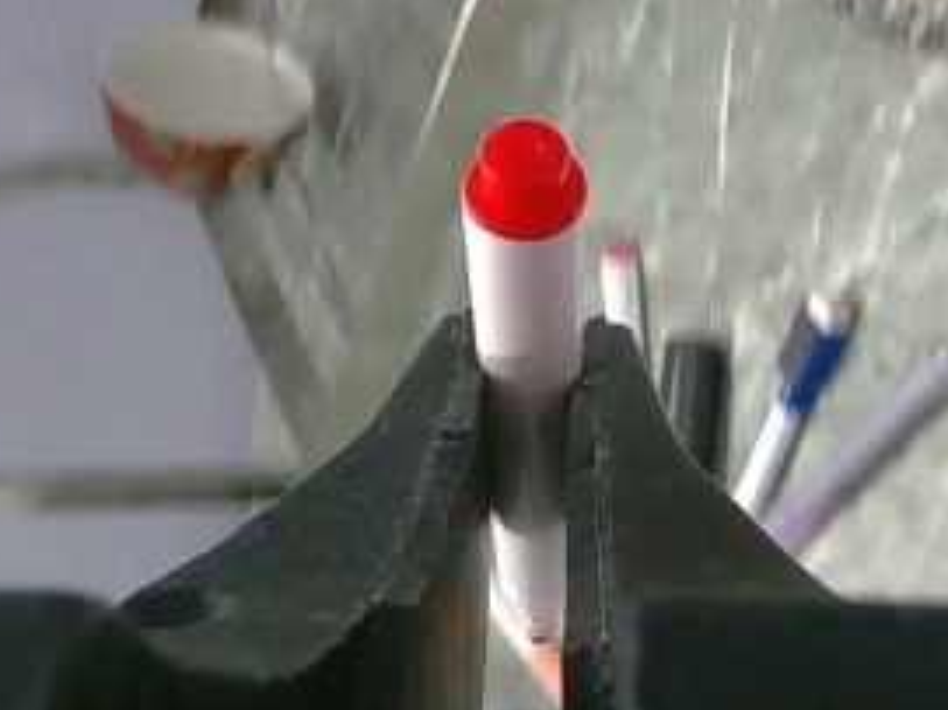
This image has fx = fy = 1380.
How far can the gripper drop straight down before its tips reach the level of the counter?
Approximately 213 millimetres.

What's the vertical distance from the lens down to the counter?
Approximately 286 millimetres.

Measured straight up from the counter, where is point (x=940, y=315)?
Approximately 0 millimetres.

